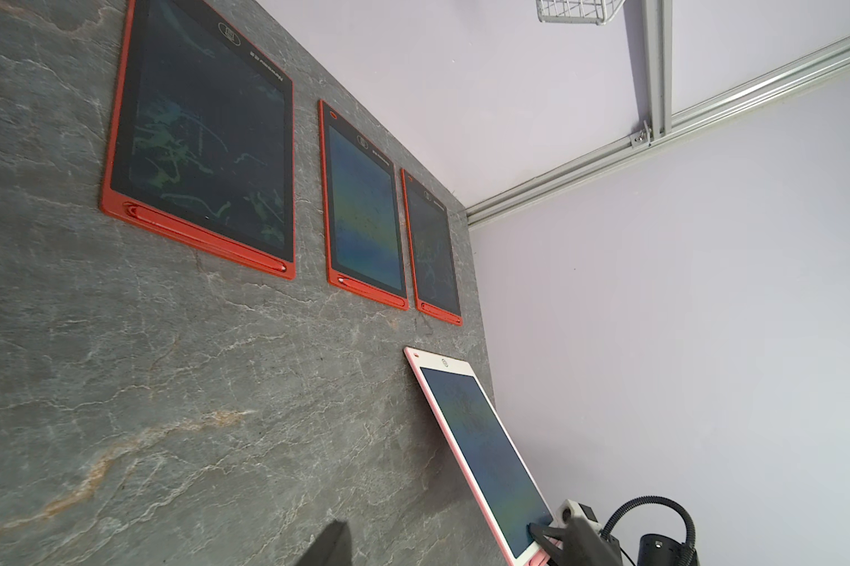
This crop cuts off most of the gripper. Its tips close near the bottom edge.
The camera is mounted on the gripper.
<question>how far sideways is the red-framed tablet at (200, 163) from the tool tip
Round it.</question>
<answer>Around 20 cm to the left.</answer>
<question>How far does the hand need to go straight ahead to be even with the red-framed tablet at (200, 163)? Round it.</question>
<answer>About 26 cm along the axis.</answer>
